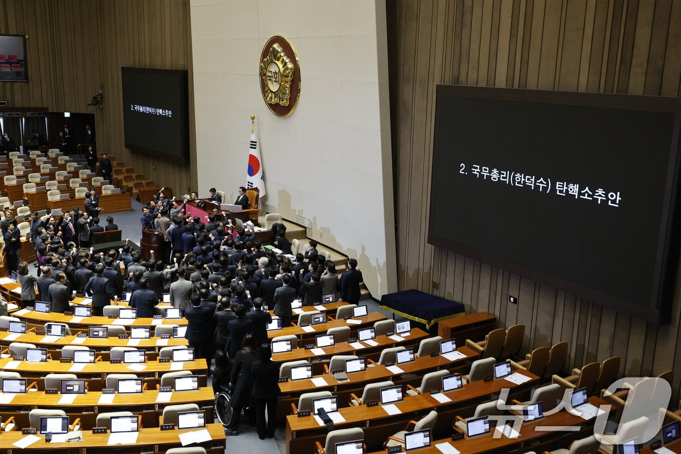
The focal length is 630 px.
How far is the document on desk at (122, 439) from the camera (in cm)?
603.9
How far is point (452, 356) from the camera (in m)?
8.547
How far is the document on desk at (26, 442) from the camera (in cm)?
590.6
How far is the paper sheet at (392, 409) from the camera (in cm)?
691.4
